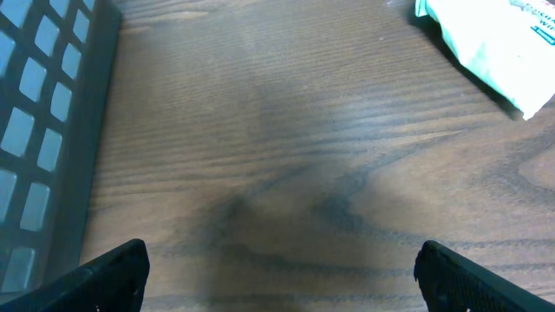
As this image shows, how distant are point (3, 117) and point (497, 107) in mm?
302

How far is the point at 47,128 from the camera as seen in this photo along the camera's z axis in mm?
178

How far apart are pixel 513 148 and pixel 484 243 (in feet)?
0.221

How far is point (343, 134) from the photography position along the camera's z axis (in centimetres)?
20.4

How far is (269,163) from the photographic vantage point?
20.5 cm

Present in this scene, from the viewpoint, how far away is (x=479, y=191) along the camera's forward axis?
0.175 m

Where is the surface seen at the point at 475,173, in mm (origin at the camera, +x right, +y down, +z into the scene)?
(126, 11, 179)

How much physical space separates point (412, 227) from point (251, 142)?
0.123m

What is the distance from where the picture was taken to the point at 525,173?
0.174 meters

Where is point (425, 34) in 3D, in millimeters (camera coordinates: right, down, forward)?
(119, -99, 227)

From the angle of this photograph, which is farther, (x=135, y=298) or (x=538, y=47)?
(x=538, y=47)

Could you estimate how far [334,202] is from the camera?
186 mm

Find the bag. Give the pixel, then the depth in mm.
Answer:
[494, 43], 181 mm

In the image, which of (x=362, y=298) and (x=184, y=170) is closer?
(x=362, y=298)

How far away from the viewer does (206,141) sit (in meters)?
0.220

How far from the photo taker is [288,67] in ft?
0.773

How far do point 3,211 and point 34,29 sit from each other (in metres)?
0.112

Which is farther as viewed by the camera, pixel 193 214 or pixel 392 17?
pixel 392 17
